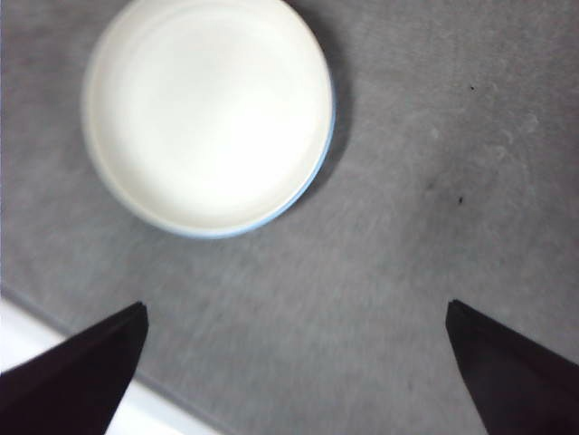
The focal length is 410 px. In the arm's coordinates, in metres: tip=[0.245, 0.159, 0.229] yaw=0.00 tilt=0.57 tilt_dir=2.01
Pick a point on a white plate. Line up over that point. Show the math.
White plate: at (208, 97)
Spot straight below the gripper: (364, 289)
Gap right in the picture ≈ -0.127 m
Gap up in the picture ≈ 0.159 m
Picture right, in the arm's axes = (cos(yaw), sin(yaw)) = (cos(0.00), sin(0.00)) = (1.000, 0.000)
Picture up, in the arm's axes = (-sin(yaw), cos(yaw)) = (0.000, 1.000)
Move = gap right × picture right + gap up × picture up = -0.127 × (1.000, 0.000) + 0.159 × (0.000, 1.000) = (-0.127, 0.159) m
New position = tip + move = (0.245, 0.159) + (-0.127, 0.159) = (0.118, 0.318) m
Distance to move = √((-0.127)² + 0.159²) = 0.203 m
Lined up to begin with (within 0.02 m)? 0.203 ≥ 0.02, so no
